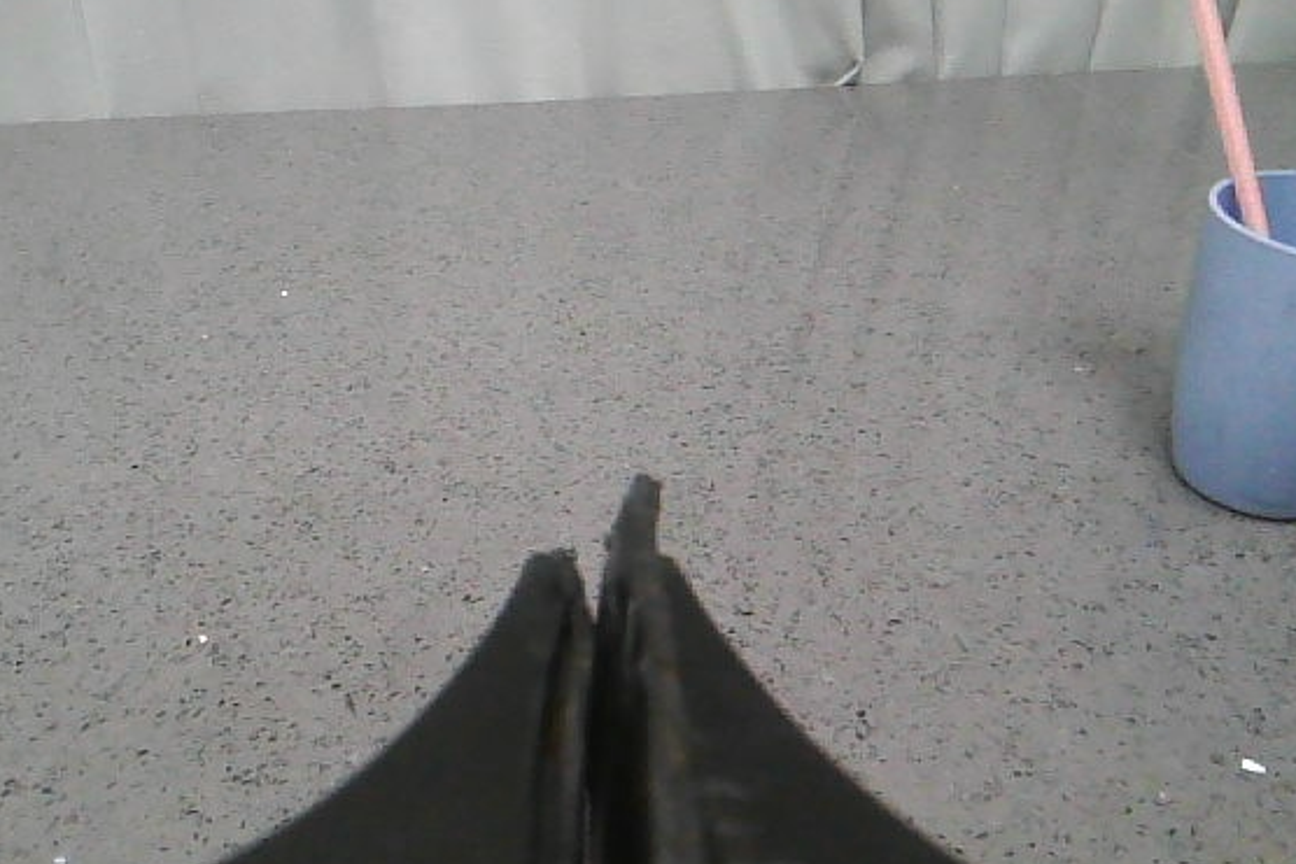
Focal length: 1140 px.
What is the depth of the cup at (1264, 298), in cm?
40.0
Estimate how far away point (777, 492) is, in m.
0.42
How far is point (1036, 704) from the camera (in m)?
0.34
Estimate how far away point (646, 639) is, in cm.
9.8
